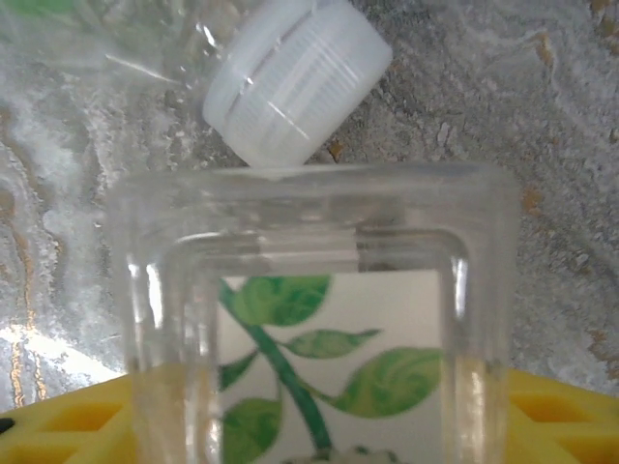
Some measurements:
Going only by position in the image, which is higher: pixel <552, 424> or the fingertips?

the fingertips

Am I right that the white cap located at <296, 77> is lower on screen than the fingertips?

no

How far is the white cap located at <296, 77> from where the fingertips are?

approximately 0.070 metres

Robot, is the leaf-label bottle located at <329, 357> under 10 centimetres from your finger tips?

yes

